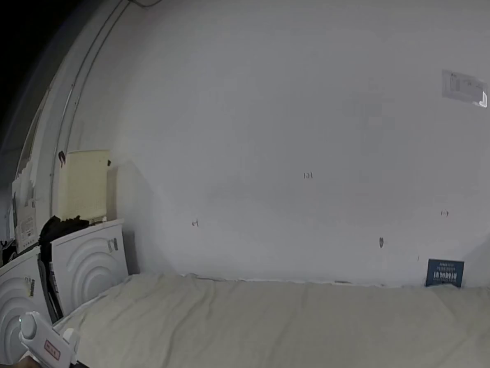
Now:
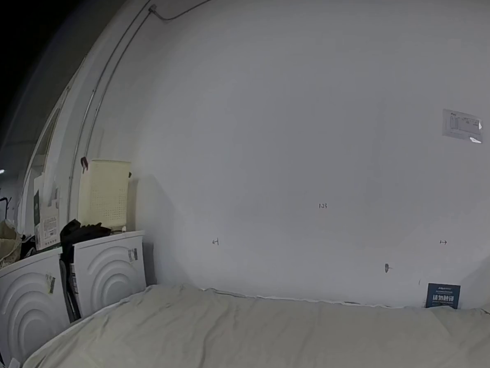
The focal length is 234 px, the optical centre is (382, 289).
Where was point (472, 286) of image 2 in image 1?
[477, 262]
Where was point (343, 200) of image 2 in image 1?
[331, 168]
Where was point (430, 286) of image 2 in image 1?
[430, 262]
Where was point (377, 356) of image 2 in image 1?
[370, 347]
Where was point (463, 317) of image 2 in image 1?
[469, 297]
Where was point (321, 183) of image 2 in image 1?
[305, 150]
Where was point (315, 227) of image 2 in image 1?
[300, 199]
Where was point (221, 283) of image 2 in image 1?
[203, 268]
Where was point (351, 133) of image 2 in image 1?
[338, 96]
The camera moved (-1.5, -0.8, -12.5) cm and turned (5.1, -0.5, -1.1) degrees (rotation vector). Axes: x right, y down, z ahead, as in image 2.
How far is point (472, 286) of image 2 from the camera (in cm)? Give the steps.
Match in image 1: (477, 262)
Lens distortion: too large to triangulate
Depth ~ 119.8 cm
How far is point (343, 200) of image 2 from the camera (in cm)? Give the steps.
Match in image 1: (331, 168)
Lens distortion: too large to triangulate
Depth ~ 107.6 cm
